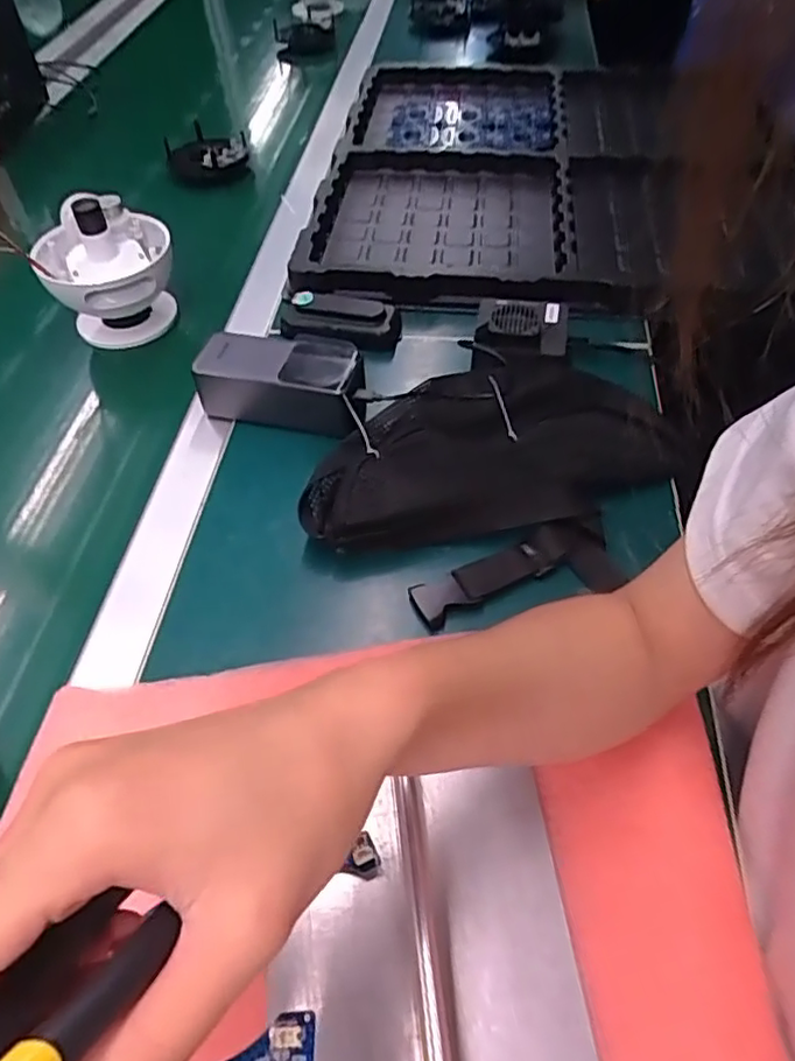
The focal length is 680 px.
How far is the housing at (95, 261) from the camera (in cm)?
63.6
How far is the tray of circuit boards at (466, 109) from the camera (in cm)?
93.6
